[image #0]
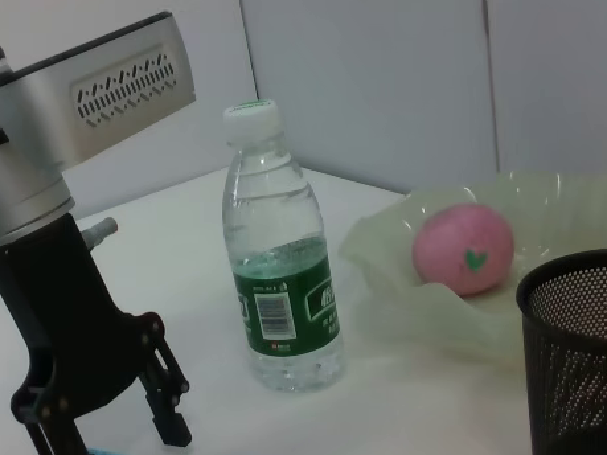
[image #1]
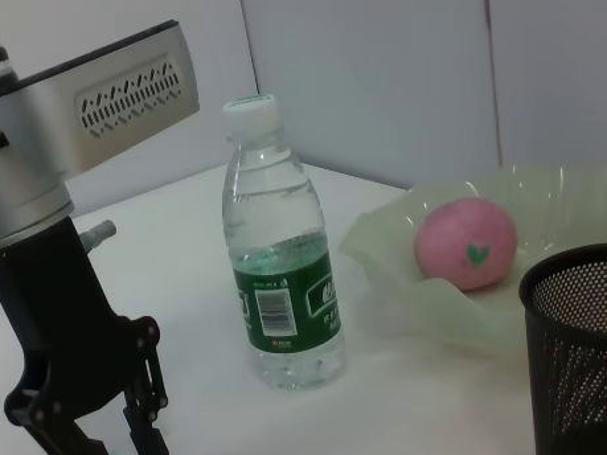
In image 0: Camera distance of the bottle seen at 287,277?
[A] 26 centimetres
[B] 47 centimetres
[B]
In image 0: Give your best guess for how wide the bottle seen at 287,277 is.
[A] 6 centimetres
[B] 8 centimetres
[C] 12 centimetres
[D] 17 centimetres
[A]
